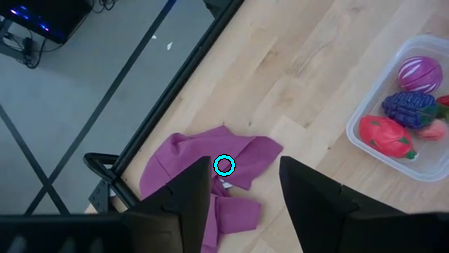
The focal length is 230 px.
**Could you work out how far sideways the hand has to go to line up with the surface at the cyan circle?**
14mm to the left

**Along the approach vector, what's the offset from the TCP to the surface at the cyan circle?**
Around 249mm

